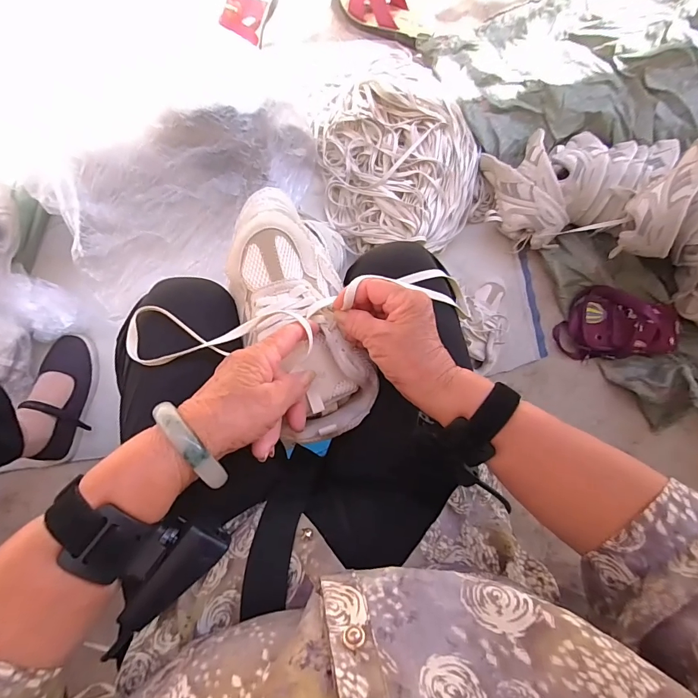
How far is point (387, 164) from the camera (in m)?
0.73
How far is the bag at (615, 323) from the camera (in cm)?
80.4
